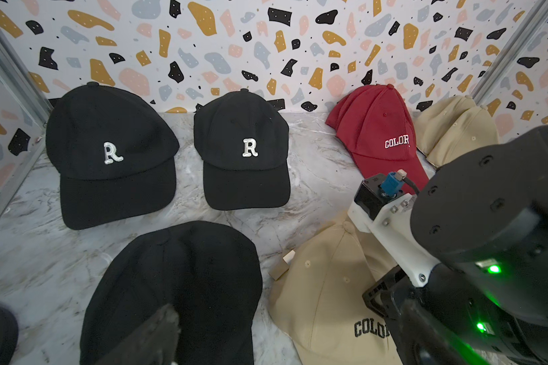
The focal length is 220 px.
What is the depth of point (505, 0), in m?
0.546
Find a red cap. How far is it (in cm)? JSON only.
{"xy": [370, 119], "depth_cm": 47.8}
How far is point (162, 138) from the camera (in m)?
0.423
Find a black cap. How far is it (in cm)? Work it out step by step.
Location: (111, 143)
Opposite edges: (96, 83), (129, 216)
Span in the image = √((129 − 96)² + (216 − 83)²) = 137 px
Real span ≈ 21.6 cm
Distance from the camera = focal length × real span ÷ span in the image = 220 × 21.6 ÷ 137 = 34.7 cm
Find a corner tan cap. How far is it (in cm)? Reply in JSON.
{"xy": [341, 336], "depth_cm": 23.8}
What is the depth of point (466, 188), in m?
0.106
